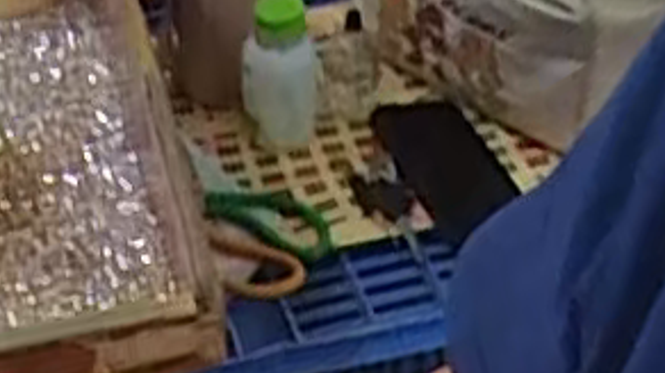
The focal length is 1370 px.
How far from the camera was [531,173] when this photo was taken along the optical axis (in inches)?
42.54

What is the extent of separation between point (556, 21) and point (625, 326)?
754 millimetres

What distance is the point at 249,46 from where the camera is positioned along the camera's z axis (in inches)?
41.44

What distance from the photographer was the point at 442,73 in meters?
1.108

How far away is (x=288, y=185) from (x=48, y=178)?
434mm

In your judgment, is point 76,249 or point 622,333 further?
point 76,249

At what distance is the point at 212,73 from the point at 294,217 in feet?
0.493

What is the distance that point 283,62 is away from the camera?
1.047 meters

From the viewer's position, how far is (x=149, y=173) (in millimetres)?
649

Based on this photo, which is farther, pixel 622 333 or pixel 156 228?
pixel 156 228

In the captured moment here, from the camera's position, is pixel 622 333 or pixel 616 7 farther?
pixel 616 7

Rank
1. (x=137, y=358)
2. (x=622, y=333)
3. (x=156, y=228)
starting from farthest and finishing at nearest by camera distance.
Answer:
1. (x=156, y=228)
2. (x=137, y=358)
3. (x=622, y=333)

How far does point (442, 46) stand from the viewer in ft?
3.596

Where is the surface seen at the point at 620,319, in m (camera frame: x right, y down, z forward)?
(0.065, 0.030, 0.319)

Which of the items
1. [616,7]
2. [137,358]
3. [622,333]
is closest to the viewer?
[622,333]

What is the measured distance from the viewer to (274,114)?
3.509ft

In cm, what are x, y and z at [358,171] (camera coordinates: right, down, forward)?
(2.0, -1.2, 108.7)

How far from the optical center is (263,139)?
107.9cm

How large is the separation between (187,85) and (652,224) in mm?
820

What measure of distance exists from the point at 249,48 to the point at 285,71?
0.110 ft

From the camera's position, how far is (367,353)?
990mm

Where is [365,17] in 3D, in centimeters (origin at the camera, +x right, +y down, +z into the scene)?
(2.6, -13.8, 112.2)

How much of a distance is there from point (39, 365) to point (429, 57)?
24.83 inches
